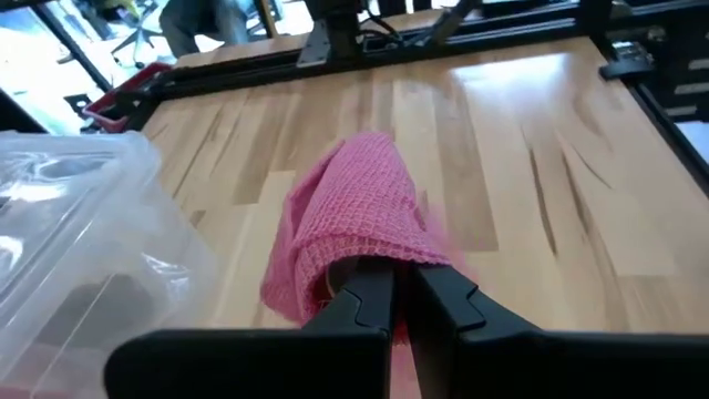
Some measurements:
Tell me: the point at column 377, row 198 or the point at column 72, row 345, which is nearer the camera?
the point at column 377, row 198
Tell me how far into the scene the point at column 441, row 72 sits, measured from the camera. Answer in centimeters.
about 53.2 centimetres
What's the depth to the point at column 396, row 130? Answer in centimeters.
about 46.9 centimetres
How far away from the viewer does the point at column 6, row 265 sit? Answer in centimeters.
about 22.0 centimetres
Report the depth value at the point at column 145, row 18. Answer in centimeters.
about 283.7 centimetres
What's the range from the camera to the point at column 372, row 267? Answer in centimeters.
about 8.8 centimetres
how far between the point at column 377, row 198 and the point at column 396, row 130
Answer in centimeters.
about 37.3 centimetres
